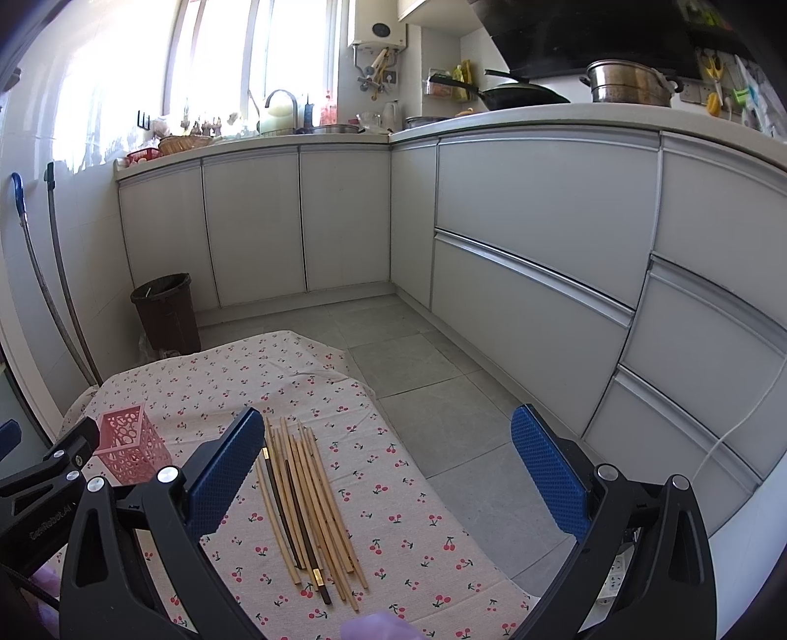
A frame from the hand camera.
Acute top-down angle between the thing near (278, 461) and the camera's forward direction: 25 deg
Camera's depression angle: 28 deg
